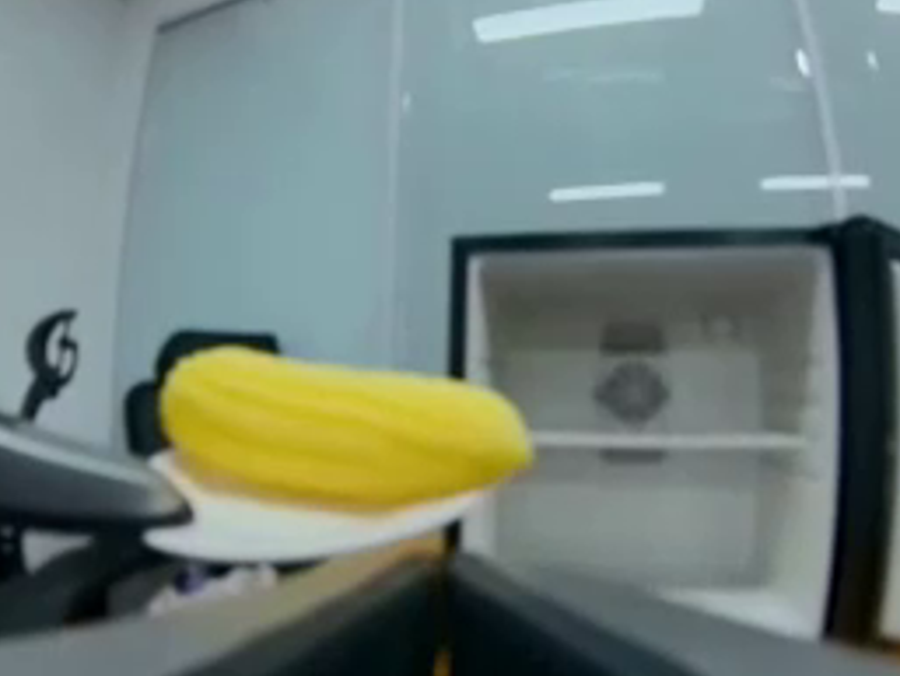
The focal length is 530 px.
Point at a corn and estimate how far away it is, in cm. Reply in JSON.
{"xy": [267, 425], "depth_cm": 17.9}
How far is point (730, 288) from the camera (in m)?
0.60
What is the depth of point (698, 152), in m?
1.07
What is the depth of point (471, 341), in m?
0.53
